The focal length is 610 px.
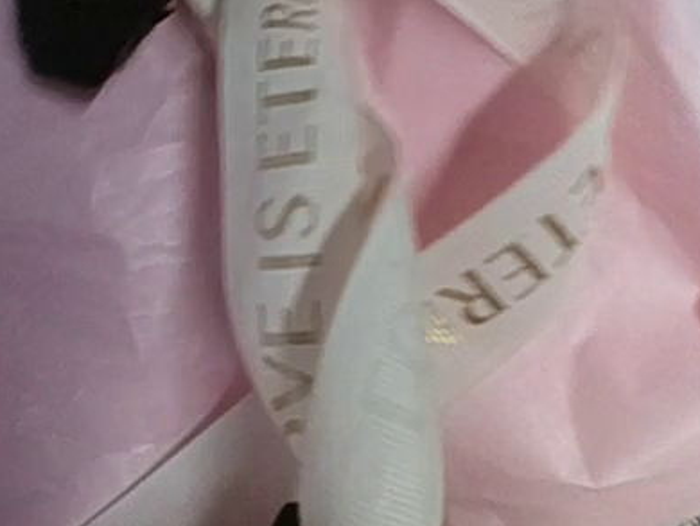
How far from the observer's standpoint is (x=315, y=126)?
0.297 feet

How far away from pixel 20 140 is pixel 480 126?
8.9 cm

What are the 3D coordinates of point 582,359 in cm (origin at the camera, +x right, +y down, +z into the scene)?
(4.0, 1.7, 9.8)

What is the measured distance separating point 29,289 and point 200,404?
0.128 feet

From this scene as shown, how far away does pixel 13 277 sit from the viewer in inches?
4.05

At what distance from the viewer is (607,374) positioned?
0.321ft

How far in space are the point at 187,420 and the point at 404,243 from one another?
0.051m

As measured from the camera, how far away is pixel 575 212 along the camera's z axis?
93 millimetres

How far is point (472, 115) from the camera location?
104 millimetres

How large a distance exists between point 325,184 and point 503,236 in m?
0.029

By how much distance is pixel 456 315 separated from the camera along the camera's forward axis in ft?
0.301

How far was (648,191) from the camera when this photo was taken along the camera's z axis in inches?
4.31

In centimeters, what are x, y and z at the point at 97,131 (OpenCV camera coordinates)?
(-5.0, -2.5, 11.1)

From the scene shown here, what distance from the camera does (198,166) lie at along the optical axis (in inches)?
4.34

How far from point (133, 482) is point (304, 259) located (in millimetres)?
53

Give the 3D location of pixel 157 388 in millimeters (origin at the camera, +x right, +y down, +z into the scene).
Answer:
(-35, 23, 105)

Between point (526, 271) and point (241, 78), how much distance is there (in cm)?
5.6

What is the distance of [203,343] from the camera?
107 mm
